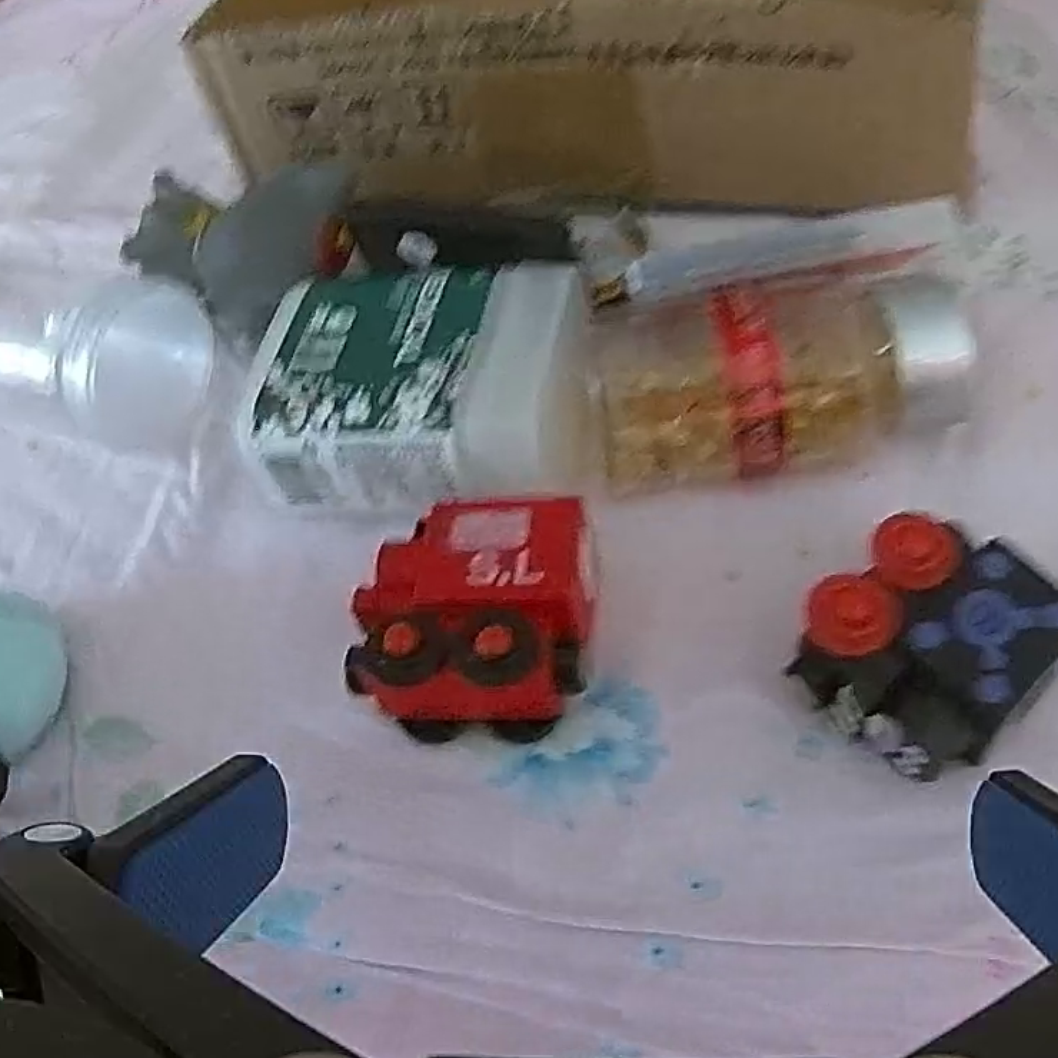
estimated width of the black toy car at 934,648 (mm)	46
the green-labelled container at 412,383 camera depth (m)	0.246
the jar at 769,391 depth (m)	0.239
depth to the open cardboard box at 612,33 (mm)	277
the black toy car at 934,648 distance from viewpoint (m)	0.208
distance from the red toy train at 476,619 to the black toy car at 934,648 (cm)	9.5
